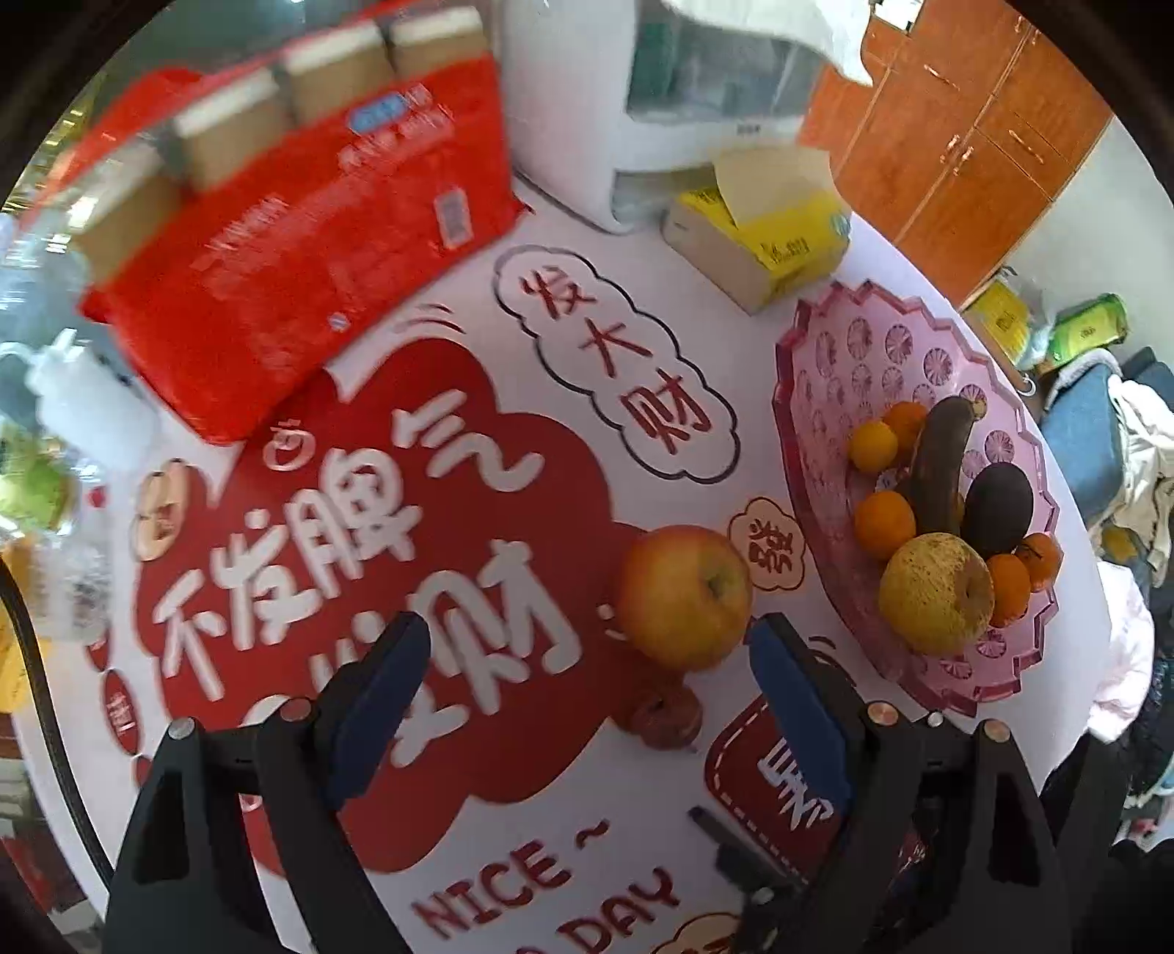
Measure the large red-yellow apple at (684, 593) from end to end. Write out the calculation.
True size ≈ 6.2 cm
Edge pixels: (676, 670), (692, 526)
Size in pixels = √((692 − 676)² + (670 − 526)²) = 145 px
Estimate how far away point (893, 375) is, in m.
0.265
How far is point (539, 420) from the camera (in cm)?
25.7
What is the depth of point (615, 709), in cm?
20.8
